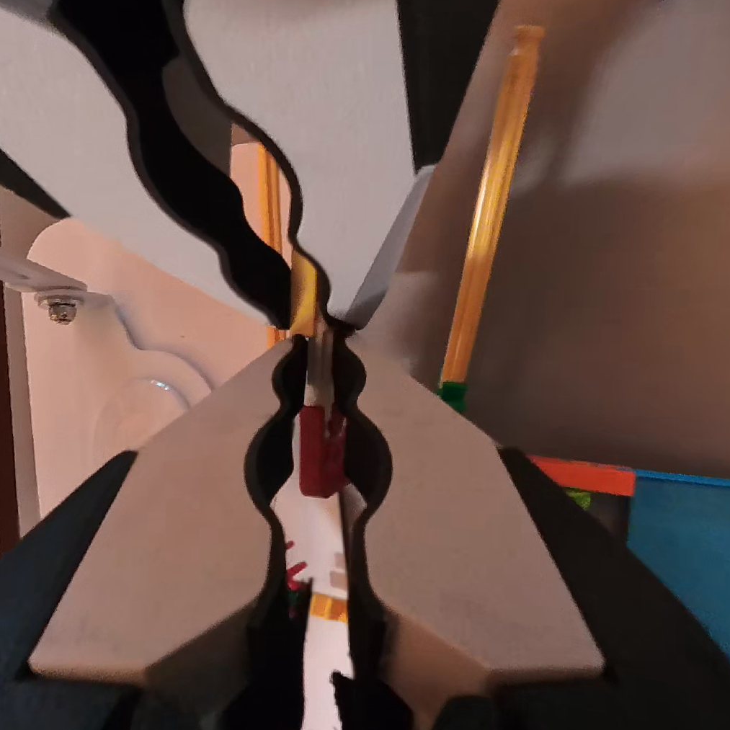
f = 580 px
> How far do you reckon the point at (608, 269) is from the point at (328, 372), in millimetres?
~86 mm
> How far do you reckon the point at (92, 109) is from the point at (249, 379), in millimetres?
~52 mm
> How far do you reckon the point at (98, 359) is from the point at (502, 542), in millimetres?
~220 mm
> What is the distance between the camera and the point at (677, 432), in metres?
~0.159 m
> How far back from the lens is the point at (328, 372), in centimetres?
~13.9 cm
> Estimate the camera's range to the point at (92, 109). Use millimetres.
~81 mm
